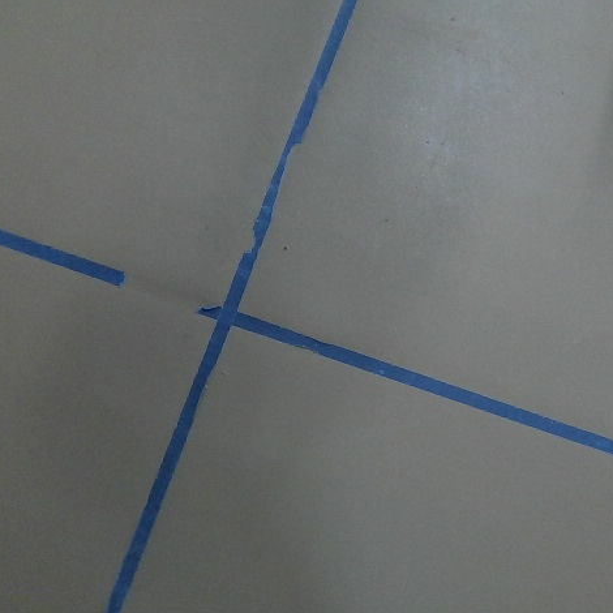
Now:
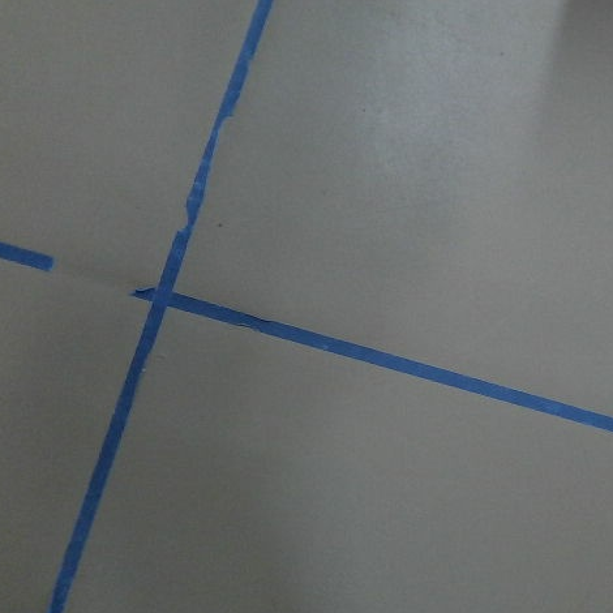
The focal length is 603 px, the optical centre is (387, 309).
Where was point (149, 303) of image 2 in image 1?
[214, 321]
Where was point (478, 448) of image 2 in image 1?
[526, 478]
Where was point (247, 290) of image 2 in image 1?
[308, 312]
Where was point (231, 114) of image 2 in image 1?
[300, 141]
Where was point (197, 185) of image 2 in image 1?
[265, 209]
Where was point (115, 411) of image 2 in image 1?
[176, 425]
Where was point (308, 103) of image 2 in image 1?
[374, 134]
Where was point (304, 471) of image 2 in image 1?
[356, 493]
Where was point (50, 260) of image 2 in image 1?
[121, 275]
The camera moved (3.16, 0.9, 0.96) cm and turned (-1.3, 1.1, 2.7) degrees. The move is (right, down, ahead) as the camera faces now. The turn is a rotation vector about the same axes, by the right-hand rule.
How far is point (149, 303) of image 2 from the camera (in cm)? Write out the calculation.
Match in image 1: (214, 321)
Lens distortion: small
Without the rotation = (214, 321) rotated by (1.3, -1.1, -2.7) degrees = (202, 316)
Parallax in x = 202 − 149 = 53 px
Pixels from centre = 202 − 387 = -185 px
Depth = (focal length × move right − pixels from centre × move ahead) / parallax = (603 × 3.16 − (-185) × 0.96) / 53 = (1905.48 − (-177.6)) / 53 = 2083.08 / 53 = 39.3 cm
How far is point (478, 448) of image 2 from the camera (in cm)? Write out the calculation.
Match in image 1: (526, 478)
Lens distortion: small
Without the rotation = (526, 478) rotated by (1.3, -1.1, -2.7) degrees = (520, 456)
Parallax in x = 520 − 478 = 42 px
Pixels from centre = 520 − 387 = 133 px
Depth = (focal length × move right − pixels from centre × move ahead) / parallax = (603 × 3.16 − 133 × 0.96) / 42 = (1905.48 − 127.68) / 42 = 1777.8 / 42 = 42.3 cm
